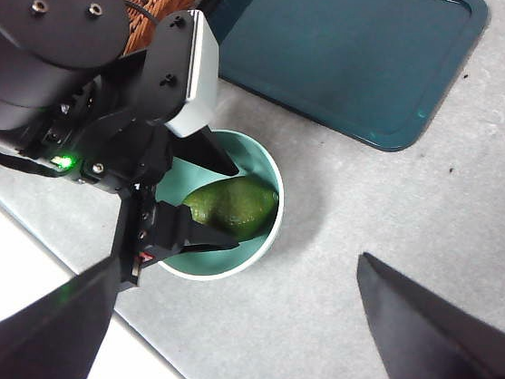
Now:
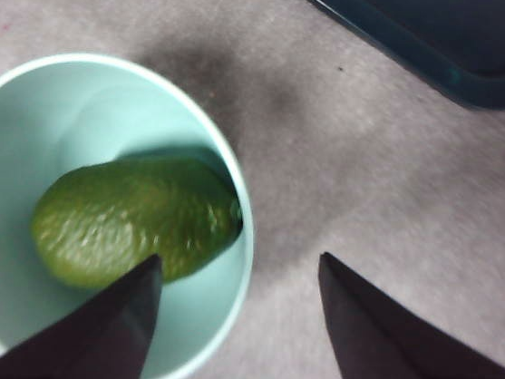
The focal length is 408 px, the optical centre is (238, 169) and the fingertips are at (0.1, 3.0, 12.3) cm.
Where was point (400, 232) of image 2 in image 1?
[363, 214]
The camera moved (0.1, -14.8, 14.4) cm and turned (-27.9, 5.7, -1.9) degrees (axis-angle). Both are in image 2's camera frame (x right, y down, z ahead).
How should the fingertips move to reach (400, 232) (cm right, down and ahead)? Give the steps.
Same point in image 1: (363, 214)
Lens distortion: small
Without the rotation = (363, 214) rotated by (27.9, -5.7, 1.9) degrees = (328, 13)
Parallax in y = 13 − 232 = -219 px
Pixels from centre = 13 − 169 = -156 px
Depth = (focal length × move down − pixels from centre × move ahead) / parallax = (408 × (-14.8) − (-156) × 14.4) / (-219) = (-6038.4 − (-2246.4)) / (-219) = -3792 / (-219) = 17.3 cm
Right of the camera = (x − centre x) × depth / focal length = (400 − 238) × 17.3 / 408 = 6.9 cm
Down from the camera = (y − centre y) × depth / focal length = (232 − 169) × 17.3 / 408 = 2.7 cm
From the fingertips = (right, down, depth) − fingertips = (6.9, 2.7, 17.3) − (0.1, 3.0, 12.3) = (6.8, -0.3, 5.0) cm
Would closing now pinch that exact spot? no
